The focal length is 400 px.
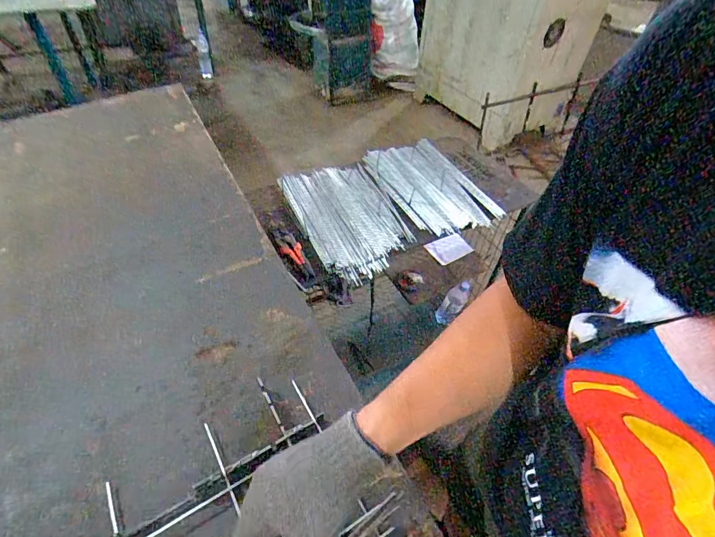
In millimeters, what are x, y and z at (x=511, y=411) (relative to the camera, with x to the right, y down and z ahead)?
(140, 130, 361)

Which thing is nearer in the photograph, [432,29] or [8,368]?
[8,368]

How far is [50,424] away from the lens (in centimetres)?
50.5

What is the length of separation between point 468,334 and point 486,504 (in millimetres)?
146

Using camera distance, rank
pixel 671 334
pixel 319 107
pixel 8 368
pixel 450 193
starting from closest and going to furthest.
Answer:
1. pixel 671 334
2. pixel 8 368
3. pixel 450 193
4. pixel 319 107

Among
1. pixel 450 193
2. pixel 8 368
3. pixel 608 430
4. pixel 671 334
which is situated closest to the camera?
pixel 671 334

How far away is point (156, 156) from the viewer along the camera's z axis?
3.144 feet

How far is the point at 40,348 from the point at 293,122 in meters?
1.94

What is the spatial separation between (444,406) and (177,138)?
34.45 inches

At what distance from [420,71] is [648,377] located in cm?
261.8

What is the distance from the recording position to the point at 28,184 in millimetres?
840

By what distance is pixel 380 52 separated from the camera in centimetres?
242.2

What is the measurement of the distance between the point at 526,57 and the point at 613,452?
6.745 ft

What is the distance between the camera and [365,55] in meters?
2.39

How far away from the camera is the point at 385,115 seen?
2.59 meters

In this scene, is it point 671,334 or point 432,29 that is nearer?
point 671,334

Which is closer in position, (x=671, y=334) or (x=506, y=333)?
(x=671, y=334)

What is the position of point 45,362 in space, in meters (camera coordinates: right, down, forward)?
(-0.445, 0.134, 0.568)

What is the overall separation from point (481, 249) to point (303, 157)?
150.2cm

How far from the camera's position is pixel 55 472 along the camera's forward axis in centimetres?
47.1

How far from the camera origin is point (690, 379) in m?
0.19

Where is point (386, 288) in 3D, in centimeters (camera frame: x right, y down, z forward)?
(9.3, 6.5, 128.1)

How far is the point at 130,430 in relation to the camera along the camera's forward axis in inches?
20.07
